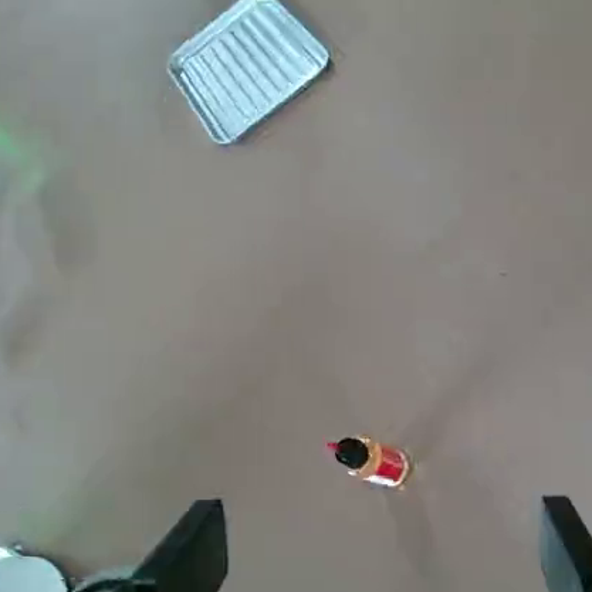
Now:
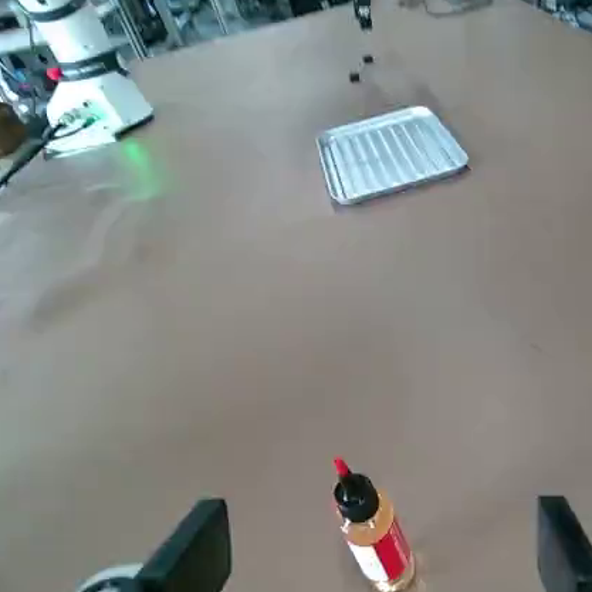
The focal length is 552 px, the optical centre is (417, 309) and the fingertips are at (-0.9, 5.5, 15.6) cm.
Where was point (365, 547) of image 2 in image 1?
[371, 476]
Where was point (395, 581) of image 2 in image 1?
[398, 478]
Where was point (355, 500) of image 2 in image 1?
[352, 457]
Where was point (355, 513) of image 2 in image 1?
[355, 463]
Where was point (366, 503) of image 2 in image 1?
[360, 455]
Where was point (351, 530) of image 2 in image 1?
[357, 473]
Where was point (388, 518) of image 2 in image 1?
[378, 453]
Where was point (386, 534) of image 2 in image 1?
[381, 462]
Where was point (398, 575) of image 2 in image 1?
[399, 475]
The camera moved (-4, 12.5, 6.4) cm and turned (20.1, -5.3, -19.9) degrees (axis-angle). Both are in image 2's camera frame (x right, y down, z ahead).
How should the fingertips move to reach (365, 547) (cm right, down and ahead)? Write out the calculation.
Same point in image 1: (371, 476)
Lens distortion: small
Without the rotation = (371, 476) rotated by (-20.1, 5.3, 19.9) degrees = (317, 693)
Disparity in y = 693 − 547 = 146 px
Pixels from centre = 693 − 309 = 384 px
Depth = (focal length × move down − pixels from centre × move ahead) ÷ disparity = (552 × 12.5 − 384 × 6.4) ÷ 146 = (6900 − 2457.6) ÷ 146 = 4442.4 ÷ 146 = 30.4 cm
Right of the camera = (x − centre x) × depth ÷ focal length = (365 − 417) × 30.4 ÷ 552 = -2.9 cm
Down from the camera = (y − centre y) × depth ÷ focal length = (547 − 309) × 30.4 ÷ 552 = 13.1 cm
Offset = (right, down, depth) − fingertips = (-2.9, 13.1, 30.4) − (-0.9, 5.5, 15.6) = (-2.0, 7.6, 14.8) cm
Would closing now pinch that exact spot? no
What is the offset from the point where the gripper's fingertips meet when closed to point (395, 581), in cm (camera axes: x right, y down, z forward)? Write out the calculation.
Same point in image 1: (398, 478)
Lens distortion: small
Without the rotation = (398, 478) rotated by (-20.1, 5.3, 19.9) degrees = (345, 709)
Disparity in y = 709 − 581 = 128 px
Pixels from centre = 709 − 309 = 400 px
Depth = (focal length × move down − pixels from centre × move ahead) ÷ disparity = (552 × 12.5 − 400 × 6.4) ÷ 128 = (6900 − 2560) ÷ 128 = 4340 ÷ 128 = 33.9 cm
Right of the camera ≈ -1.4 cm
Down from the camera ≈ 16.9 cm
Offset = (right, down, depth) − fingertips = (-1.4, 16.9, 33.9) − (-0.9, 5.5, 15.6) = (-0.5, 11.4, 18.3) cm
Would closing now pinch that exact spot? no
